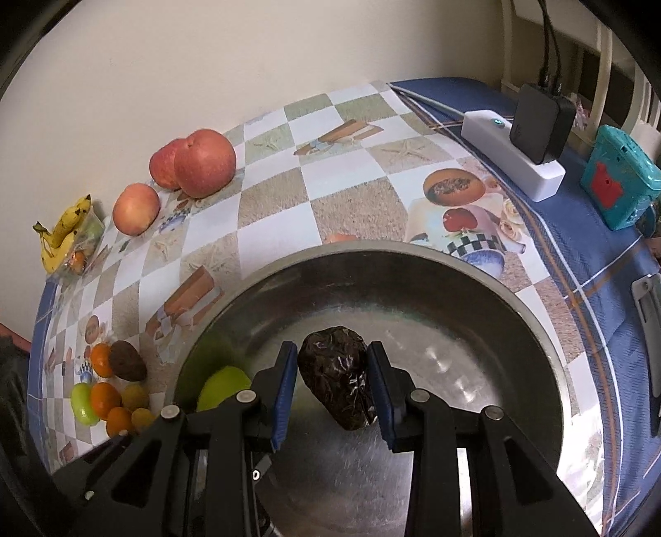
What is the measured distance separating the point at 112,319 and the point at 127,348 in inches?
3.62

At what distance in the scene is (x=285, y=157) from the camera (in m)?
0.26

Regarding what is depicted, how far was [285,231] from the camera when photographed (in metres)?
0.19

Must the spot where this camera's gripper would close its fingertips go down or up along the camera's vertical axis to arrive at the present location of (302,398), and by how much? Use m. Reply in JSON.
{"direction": "down", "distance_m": 0.033}

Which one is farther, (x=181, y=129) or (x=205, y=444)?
(x=181, y=129)

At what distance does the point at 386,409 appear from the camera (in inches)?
3.00

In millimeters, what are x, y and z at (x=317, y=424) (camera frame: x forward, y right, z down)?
(133, -7, 82)

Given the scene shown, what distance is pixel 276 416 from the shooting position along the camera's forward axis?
0.07 m

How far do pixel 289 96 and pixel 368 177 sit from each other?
254mm

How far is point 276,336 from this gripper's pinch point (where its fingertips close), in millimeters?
46

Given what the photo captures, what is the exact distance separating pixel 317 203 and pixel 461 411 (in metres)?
0.17

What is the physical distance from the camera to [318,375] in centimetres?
11.2

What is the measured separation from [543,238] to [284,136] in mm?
303

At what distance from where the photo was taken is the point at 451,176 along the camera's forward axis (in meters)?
0.17

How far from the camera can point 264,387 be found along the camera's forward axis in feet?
0.28

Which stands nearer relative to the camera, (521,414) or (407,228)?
(521,414)

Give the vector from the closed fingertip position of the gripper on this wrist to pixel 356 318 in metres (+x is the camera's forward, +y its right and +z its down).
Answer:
(0.023, 0.015, -0.016)

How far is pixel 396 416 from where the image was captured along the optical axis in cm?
7.1

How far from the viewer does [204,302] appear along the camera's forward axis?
0.19 metres

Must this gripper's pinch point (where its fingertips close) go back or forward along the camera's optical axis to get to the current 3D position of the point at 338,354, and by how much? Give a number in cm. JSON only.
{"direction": "back", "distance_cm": 1.8}

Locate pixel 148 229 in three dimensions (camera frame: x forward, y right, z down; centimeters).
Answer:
(27.7, -24.7, -7.5)

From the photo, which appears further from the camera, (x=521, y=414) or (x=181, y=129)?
(x=181, y=129)

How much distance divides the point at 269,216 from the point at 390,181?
10.2 centimetres

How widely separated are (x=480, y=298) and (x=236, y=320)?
144 mm

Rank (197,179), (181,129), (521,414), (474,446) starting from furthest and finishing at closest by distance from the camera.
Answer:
(181,129)
(197,179)
(521,414)
(474,446)

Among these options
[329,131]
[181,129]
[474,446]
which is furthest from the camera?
[181,129]

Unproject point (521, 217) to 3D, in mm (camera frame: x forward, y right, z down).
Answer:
(147, 146, -51)
